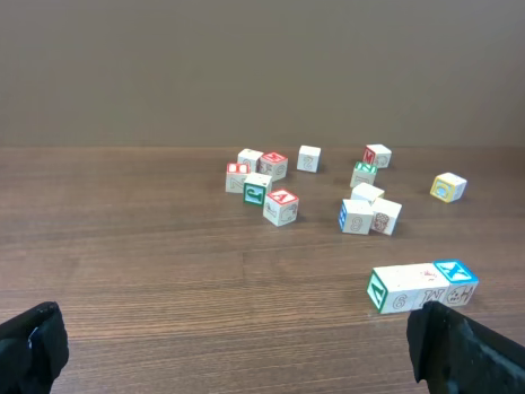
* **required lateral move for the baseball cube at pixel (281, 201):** right
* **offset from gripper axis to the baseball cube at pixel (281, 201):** 4.4 cm right and 12.4 cm down
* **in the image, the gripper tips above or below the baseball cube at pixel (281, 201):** below
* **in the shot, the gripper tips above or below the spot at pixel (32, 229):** below
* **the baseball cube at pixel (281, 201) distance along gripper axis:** 30.4 cm
